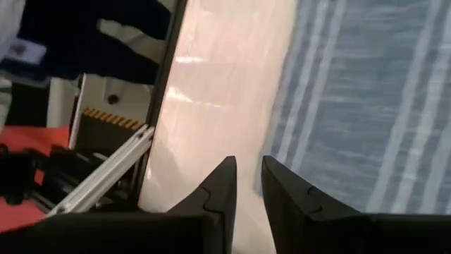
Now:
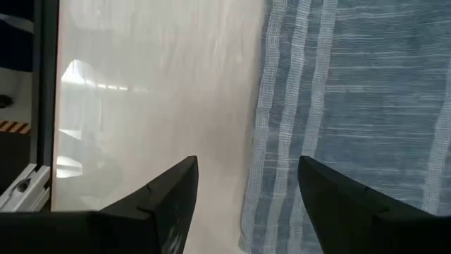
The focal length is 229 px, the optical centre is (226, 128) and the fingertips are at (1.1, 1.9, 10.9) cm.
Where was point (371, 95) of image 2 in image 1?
[350, 104]
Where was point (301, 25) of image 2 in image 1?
[310, 57]
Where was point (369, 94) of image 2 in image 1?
[348, 104]
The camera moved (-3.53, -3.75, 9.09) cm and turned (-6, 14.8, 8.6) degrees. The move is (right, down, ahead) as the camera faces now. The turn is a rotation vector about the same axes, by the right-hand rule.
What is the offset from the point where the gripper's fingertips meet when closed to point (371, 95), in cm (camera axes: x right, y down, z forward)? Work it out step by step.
Match in image 1: (350, 104)
Lens distortion: small
Corrected for the turn = (350, 104) rotated by (6, -14.8, -8.6) degrees = (277, 70)
Parallax in x = 277 - 371 = -94 px
Pixels from centre = 277 - 226 = 51 px
Depth = (focal length * move right - pixels from centre * move ahead) / parallax = (229 * (-3.53) - 51 * 9.09) / (-94) = (-808.37 - 463.59) / (-94) = -1271.96 / (-94) = 13.5 cm
Right of the camera: about 8.7 cm
Down from the camera: about -1.9 cm
Offset = (right, down, depth) - fingertips = (8.7, -1.9, 13.5) - (1.1, 1.9, 10.9) = (7.6, -3.8, 2.6) cm
Would closing now pinch that exact spot? no
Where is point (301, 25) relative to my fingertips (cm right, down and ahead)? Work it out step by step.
Match in image 1: (310, 57)
Lens distortion: small
Corrected for the turn = (310, 57) rotated by (6, -14.8, -8.6) degrees = (237, 27)
Parallax in x = 237 - 301 = -64 px
Pixels from centre = 237 - 226 = 11 px
Depth = (focal length * move right - pixels from centre * move ahead) / parallax = (229 * (-3.53) - 11 * 9.09) / (-64) = (-808.37 - 99.99) / (-64) = -908.36 / (-64) = 14.2 cm
Right of the camera = (x - centre x) * depth / focal length = (301 - 226) * 14.2 / 229 = 4.7 cm
Down from the camera = (y - centre y) * depth / focal length = (25 - 128) * 14.2 / 229 = -6.4 cm
Offset = (right, down, depth) - fingertips = (4.7, -6.4, 14.2) - (1.1, 1.9, 10.9) = (3.6, -8.3, 3.3) cm
Would closing now pinch that exact spot? no
